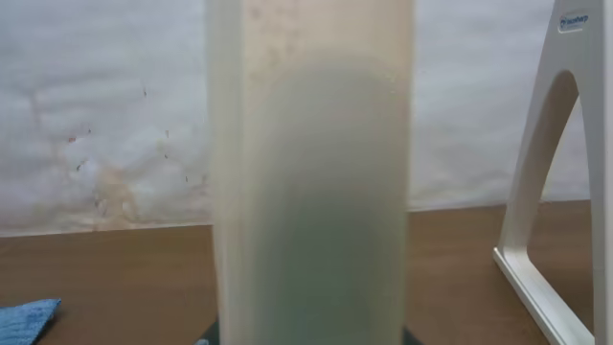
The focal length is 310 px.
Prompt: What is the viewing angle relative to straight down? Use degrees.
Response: 70

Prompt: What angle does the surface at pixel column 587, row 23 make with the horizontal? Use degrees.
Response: 88

